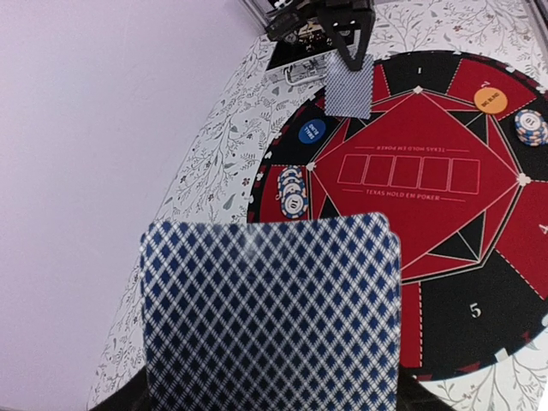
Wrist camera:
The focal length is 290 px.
Q1. How far back is point (65,205) relative to point (452,117), as seen by the camera?
A1. 13.5 cm

Q2. nearer the camera? point (190,281) or point (467,290)
A2. Point (190,281)

Q3. Measure how far point (97,206) and point (190,281) are from each other.
A3. 55.7 cm

Q4. I need to know which of point (53,172) and point (97,206) is farther from the camera.
A4. Point (97,206)

Q5. I'd like the distance from the camera to point (217,155).
A5. 58.3 cm

Q6. how far point (452,117) from point (467,290)
A6. 22.3 cm

Q7. Taking depth into account, what's the distance between point (217,155) and point (65,205)?
A7. 32.3 cm

